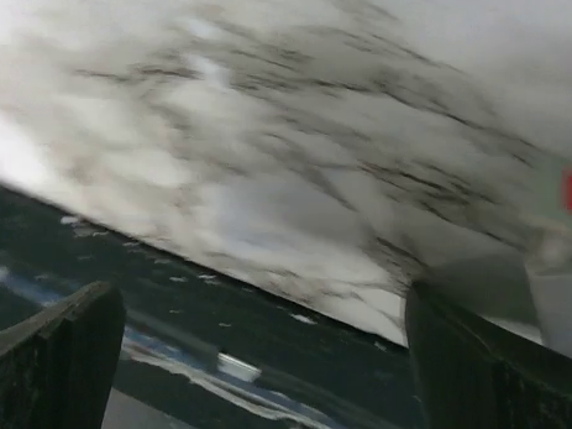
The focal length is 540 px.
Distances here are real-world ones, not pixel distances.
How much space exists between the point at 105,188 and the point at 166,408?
14.5 cm

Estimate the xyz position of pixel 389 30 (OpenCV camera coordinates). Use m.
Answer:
(0.020, -0.036, 0.105)

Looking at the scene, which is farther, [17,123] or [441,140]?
[17,123]

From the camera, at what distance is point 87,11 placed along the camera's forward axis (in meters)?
0.131

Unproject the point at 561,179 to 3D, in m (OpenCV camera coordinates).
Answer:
(0.057, -0.007, 0.111)

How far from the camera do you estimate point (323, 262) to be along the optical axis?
0.156 meters

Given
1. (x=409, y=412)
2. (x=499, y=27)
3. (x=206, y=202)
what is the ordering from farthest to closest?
(x=409, y=412)
(x=206, y=202)
(x=499, y=27)

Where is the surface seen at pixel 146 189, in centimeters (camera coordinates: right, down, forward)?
(-4.3, -0.8, 16.6)

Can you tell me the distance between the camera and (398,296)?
0.501ft

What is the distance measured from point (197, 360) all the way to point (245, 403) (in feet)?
0.098

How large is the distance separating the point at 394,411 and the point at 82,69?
153 millimetres

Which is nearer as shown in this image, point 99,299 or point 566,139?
point 566,139

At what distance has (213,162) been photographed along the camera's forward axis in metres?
0.147

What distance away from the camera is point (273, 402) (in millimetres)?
224

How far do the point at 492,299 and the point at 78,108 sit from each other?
0.414 feet

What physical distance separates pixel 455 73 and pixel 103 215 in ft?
0.419

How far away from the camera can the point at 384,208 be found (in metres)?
0.134

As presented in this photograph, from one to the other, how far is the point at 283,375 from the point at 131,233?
8.0 centimetres

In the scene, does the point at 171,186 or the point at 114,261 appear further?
the point at 114,261

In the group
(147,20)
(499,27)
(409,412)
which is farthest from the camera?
(409,412)

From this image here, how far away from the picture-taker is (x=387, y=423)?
0.200m

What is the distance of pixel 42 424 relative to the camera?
9.8 centimetres

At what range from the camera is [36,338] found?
3.92 inches
